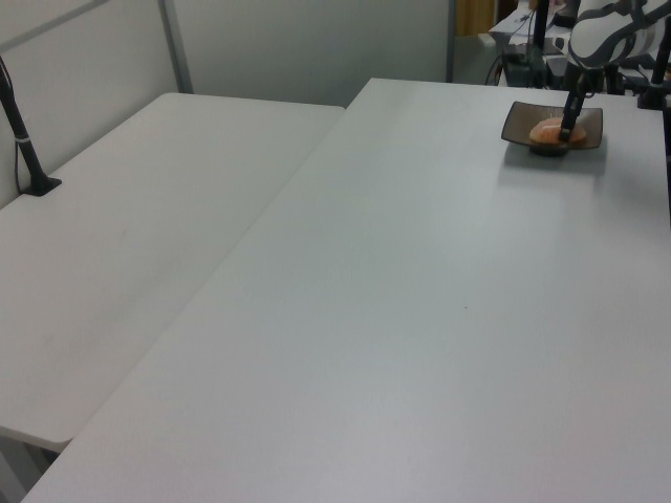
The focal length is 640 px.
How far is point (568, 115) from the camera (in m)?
1.363
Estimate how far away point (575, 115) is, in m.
1.357
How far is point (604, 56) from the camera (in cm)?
115.5
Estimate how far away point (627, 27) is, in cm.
109.6
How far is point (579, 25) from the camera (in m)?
1.174
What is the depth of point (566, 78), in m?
1.359
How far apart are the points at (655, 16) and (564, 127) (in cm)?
36.2
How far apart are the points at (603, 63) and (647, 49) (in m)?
0.100
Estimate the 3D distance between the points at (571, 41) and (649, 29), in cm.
13.5
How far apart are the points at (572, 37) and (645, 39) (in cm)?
12.8
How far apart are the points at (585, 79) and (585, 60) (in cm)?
15.8
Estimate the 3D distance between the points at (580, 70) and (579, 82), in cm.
2.5
